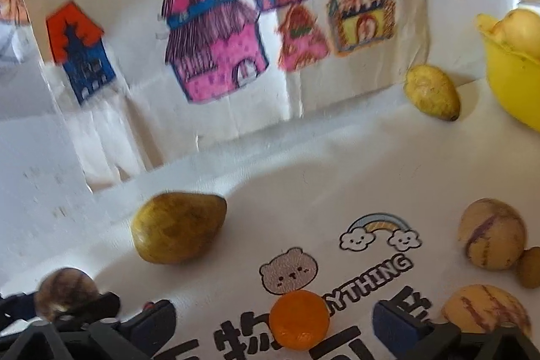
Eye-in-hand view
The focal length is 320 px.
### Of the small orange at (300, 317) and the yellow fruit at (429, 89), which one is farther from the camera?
The yellow fruit is the farther one.

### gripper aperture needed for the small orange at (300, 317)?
Looks like 3.3 centimeters.

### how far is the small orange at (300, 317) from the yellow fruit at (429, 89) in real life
It comes to 27.1 centimeters.

